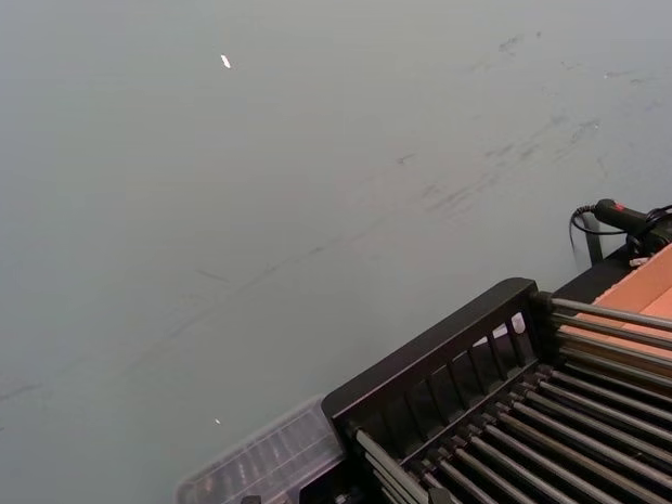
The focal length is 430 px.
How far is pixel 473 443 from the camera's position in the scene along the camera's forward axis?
0.359 m

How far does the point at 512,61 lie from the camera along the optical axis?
494 mm

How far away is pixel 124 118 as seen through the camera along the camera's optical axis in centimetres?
37.5

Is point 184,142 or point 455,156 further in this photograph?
point 455,156

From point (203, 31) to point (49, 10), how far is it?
115mm

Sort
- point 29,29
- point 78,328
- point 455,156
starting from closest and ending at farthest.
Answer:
point 29,29
point 78,328
point 455,156

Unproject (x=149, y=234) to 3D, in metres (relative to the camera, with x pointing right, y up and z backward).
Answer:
(-0.181, 0.017, -0.416)

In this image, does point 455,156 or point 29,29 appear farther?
point 455,156

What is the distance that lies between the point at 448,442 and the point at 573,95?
1.511 ft

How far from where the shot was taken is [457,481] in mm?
329

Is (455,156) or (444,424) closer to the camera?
(444,424)

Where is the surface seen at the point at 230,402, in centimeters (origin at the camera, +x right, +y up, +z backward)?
(-12.1, -17.2, -48.9)

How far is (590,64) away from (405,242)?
33.5cm

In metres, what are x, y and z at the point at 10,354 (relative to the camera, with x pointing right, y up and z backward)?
(-0.311, -0.099, -0.408)

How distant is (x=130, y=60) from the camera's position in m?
0.359

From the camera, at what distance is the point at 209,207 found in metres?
0.426

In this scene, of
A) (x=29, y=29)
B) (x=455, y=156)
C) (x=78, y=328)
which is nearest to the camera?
(x=29, y=29)

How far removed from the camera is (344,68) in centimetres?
41.9

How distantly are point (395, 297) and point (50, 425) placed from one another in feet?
1.297

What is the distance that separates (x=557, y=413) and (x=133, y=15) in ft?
1.556

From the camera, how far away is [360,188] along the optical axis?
0.473 metres

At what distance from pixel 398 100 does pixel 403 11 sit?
0.084 metres

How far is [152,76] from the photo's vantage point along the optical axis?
0.369 metres
